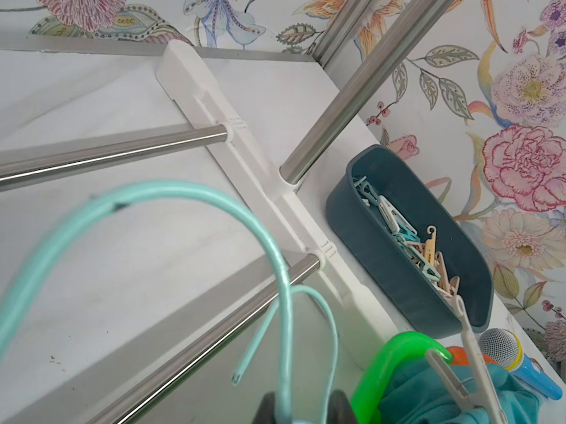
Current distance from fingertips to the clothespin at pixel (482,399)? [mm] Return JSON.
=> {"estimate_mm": 143}
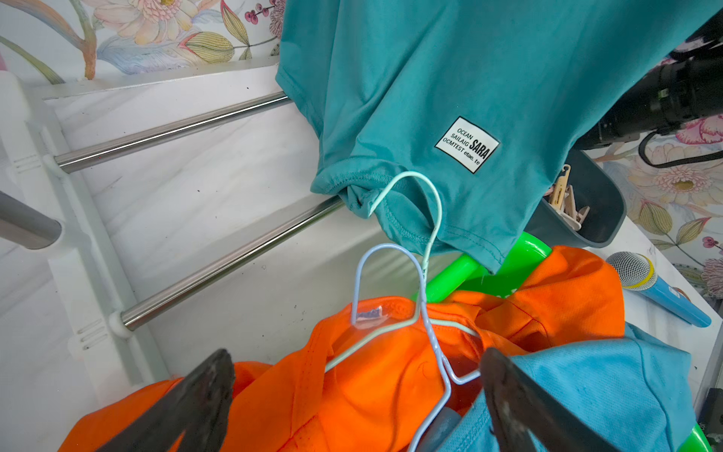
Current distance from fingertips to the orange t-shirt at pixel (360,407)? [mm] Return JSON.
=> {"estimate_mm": 73}
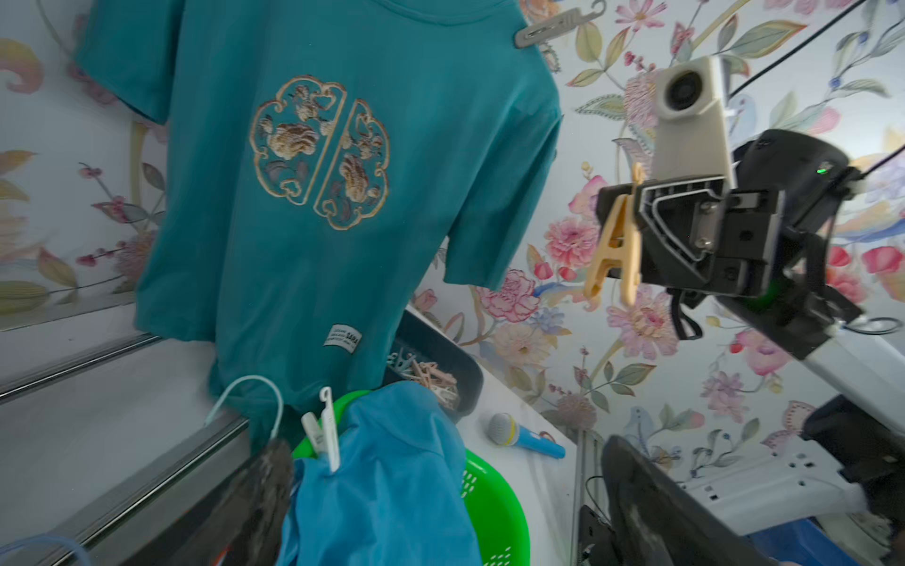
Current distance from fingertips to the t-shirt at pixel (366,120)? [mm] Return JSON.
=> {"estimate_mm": 316}
